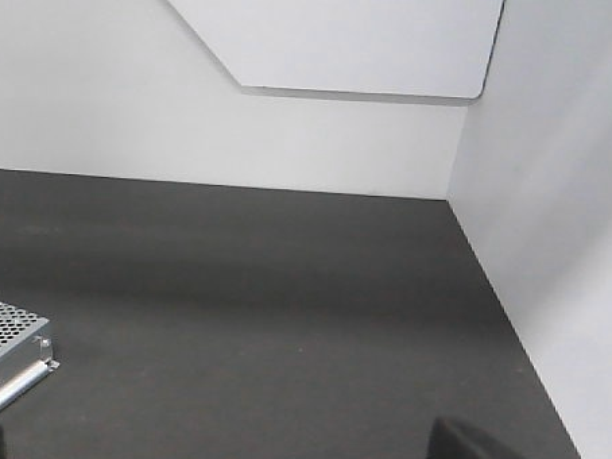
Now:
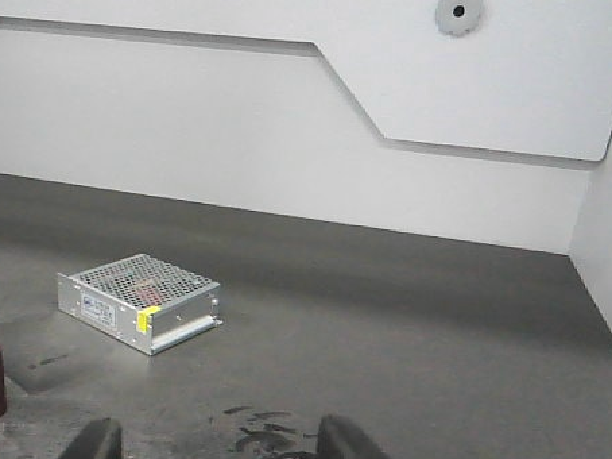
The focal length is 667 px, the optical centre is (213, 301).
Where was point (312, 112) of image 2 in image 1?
[151, 57]
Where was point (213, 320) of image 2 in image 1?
[47, 365]
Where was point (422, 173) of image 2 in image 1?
[286, 121]
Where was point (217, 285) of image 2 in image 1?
[45, 322]
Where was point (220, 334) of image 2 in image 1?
[57, 384]
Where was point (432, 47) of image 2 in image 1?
out of view
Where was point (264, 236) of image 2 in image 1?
[112, 216]
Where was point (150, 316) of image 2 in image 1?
out of view
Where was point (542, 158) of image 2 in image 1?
[414, 97]
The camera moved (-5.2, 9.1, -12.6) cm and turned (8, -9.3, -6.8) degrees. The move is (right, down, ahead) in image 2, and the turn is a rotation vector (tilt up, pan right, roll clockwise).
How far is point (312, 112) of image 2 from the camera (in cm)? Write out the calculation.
Match in image 1: (151, 57)
Lens distortion: small
Corrected for the turn = (151, 57) rotated by (-8, 9.3, 6.8) degrees = (283, 159)
Disparity in y = 159 - 112 = 47 px
Pixels from centre = 159 - 301 = -142 px
Depth = (focal length * move down - pixels from centre * move ahead) / disparity = (667 * 9.1 - (-142) * (-12.6)) / 47 = (6069.7 - 1789.2) / 47 = 4280.5 / 47 = 91.1 cm
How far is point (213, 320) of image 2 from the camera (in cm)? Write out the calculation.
Match in image 1: (47, 365)
Lens distortion: small
Corrected for the turn = (47, 365) rotated by (-8, 9.3, 6.8) degrees = (144, 444)
Disparity in y = 444 - 320 = 124 px
Pixels from centre = 444 - 301 = 143 px
Depth = (focal length * move down - pixels from centre * move ahead) / disparity = (667 * 9.1 - 143 * (-12.6)) / 124 = (6069.7 - (-1801.8)) / 124 = 7871.5 / 124 = 63.5 cm
